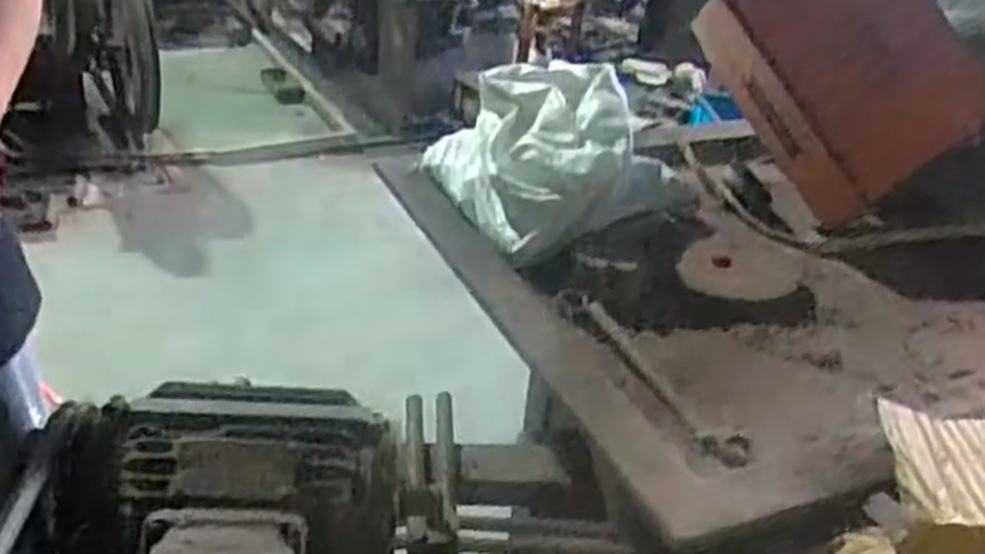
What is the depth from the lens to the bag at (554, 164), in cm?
124.3
